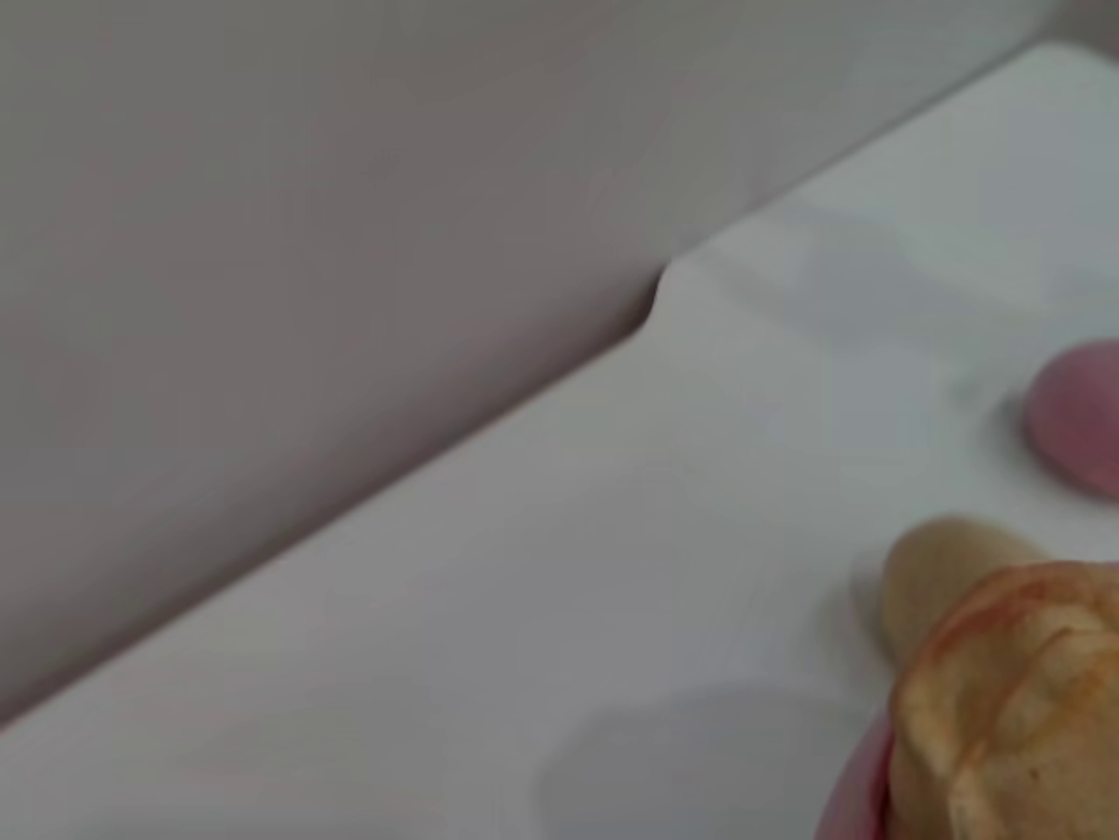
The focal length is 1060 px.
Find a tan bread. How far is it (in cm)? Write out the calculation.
Position in the image: (950, 552)
Edge pixels: (880, 616), (1002, 528)
Apparent span = √((1002 − 880)² + (616 − 528)²) = 150 px
Real span ≈ 5.0 cm
Distance = focal length × real span / apparent span = 1060 × 5.0 / 150 = 35.3 cm
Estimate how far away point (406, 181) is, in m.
0.34
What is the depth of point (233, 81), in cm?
27.2
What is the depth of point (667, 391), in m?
0.44
